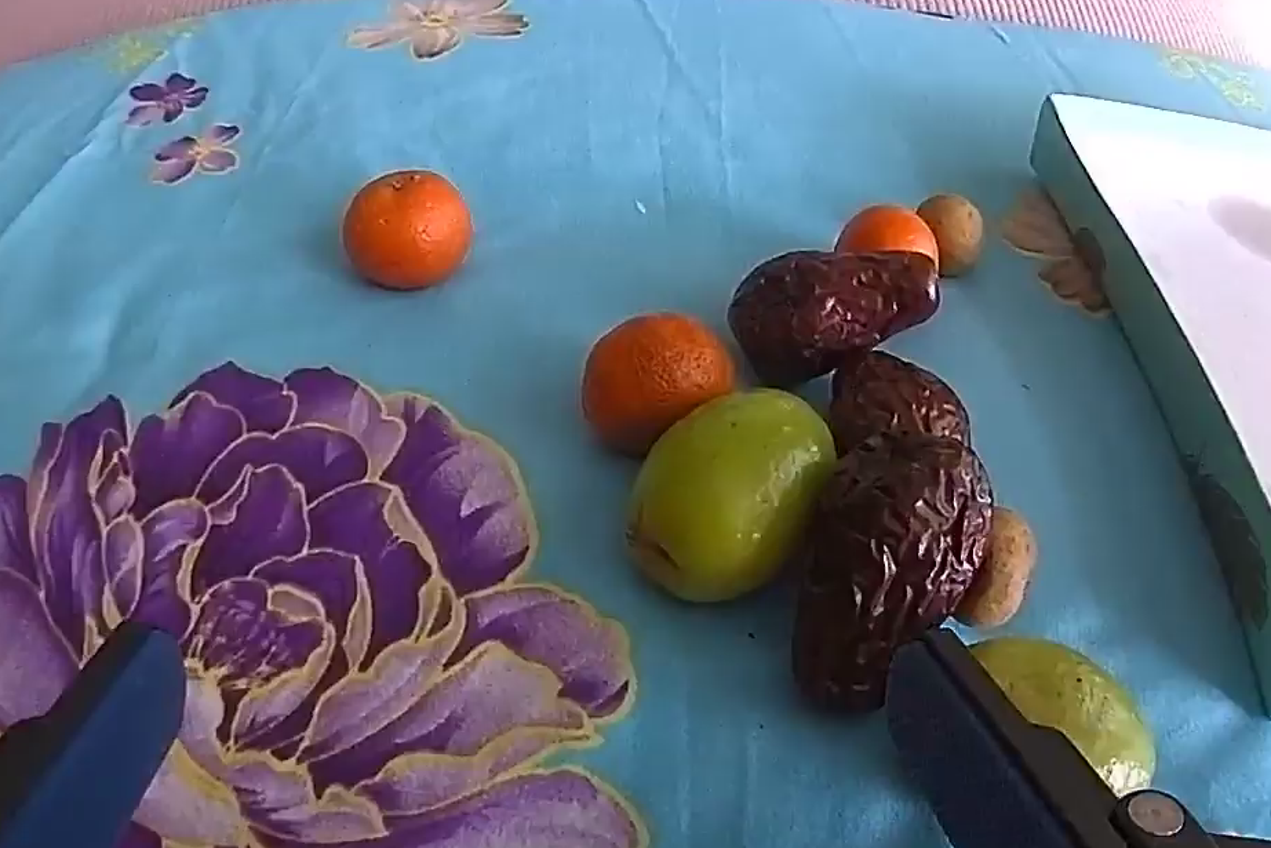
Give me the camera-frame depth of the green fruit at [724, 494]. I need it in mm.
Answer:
161 mm
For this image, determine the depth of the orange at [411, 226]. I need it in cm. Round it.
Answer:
25 cm
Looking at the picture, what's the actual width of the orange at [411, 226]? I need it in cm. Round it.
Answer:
4 cm
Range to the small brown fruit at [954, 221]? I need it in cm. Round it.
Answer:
24 cm
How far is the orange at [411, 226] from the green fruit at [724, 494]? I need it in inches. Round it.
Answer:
5 in
